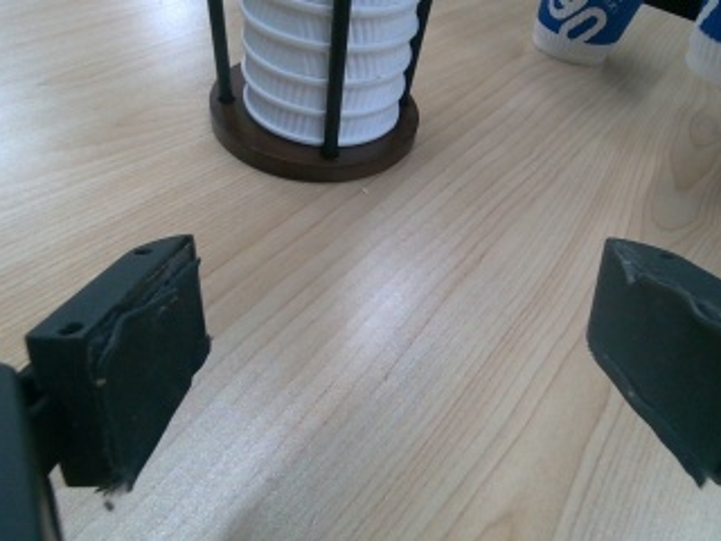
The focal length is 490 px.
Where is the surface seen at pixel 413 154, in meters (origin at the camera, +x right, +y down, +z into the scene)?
(0.028, -0.060, 0.253)

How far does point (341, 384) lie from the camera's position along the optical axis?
0.162 metres

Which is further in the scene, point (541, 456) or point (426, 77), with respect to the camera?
point (426, 77)

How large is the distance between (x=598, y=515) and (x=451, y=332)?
0.073 metres

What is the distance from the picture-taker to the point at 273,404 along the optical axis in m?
0.155

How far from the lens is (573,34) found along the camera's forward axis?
33.7 centimetres

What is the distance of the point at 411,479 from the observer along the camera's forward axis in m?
0.145

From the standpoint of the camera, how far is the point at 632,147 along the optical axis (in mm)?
287

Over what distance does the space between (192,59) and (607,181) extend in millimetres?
246

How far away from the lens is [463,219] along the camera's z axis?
0.224 meters

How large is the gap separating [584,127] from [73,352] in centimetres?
30.5

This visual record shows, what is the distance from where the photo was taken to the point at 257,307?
0.179m

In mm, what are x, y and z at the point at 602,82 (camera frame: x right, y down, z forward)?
(171, -132, 340)

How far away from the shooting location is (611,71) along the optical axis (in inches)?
13.97

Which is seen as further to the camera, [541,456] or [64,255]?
[64,255]

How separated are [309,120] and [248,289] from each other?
84 mm

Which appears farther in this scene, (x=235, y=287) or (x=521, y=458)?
(x=235, y=287)
